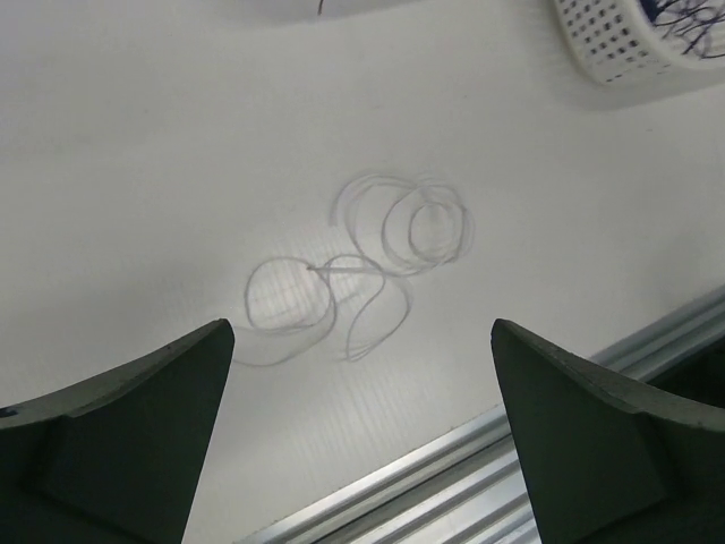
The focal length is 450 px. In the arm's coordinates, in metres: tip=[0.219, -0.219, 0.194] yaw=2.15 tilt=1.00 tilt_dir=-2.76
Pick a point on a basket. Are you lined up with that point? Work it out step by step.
Basket: pixel (628, 42)
Going straight down, the gripper lands at: (289, 322)
Error right in the picture ≈ 0.261 m
Error up in the picture ≈ 0.226 m
Picture right, in the arm's axes = (cos(yaw), sin(yaw)) = (cos(2.15), sin(2.15)) = (-0.547, 0.837)
Picture up, in the arm's axes = (-sin(yaw), cos(yaw)) = (-0.837, -0.547)
Move = error right · picture right + error up · picture up = 0.261 · (-0.547, 0.837) + 0.226 · (-0.837, -0.547) = (-0.332, 0.095) m
Goal = tip + move = (0.219, -0.219) + (-0.332, 0.095) = (-0.113, -0.124) m
Distance to move = √((-0.332)² + 0.095²) = 0.345 m
Lined up (within 0.02 m)? 0.345 ≥ 0.02, so no
